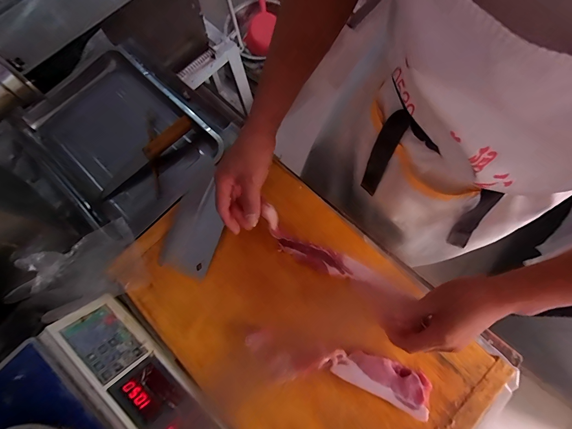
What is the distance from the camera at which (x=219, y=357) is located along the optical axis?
476 millimetres

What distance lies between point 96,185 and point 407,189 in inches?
23.22

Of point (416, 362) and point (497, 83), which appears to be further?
point (416, 362)

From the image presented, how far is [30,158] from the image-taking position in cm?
61.0

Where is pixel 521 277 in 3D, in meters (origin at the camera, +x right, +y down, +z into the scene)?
(0.278, 0.074, 0.364)

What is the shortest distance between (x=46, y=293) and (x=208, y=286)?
29.1 centimetres

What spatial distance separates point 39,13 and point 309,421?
3.591 ft

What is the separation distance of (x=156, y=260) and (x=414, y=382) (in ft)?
1.496

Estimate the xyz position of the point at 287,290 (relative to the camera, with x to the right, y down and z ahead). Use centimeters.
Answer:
(0.2, 12.6, 50.7)

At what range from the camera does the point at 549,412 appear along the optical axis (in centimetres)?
128.3

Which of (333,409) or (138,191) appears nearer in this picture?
(333,409)

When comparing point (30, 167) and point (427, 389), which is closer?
point (427, 389)

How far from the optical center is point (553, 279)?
0.346 m

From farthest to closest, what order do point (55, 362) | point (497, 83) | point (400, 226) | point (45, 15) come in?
point (45, 15), point (400, 226), point (55, 362), point (497, 83)

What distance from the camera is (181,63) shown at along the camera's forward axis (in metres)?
1.087

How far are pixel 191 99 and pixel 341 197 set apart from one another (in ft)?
1.368

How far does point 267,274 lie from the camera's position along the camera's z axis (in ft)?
1.698

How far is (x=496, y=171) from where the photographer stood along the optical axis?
0.303 metres

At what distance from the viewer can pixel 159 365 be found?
19.52 inches

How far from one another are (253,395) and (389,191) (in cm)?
38.9

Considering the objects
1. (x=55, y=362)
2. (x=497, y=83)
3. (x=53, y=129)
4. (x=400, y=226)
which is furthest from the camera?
(x=53, y=129)

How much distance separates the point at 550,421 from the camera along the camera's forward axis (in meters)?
1.260

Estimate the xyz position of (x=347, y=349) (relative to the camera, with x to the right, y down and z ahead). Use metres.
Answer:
(0.095, 0.208, 0.475)
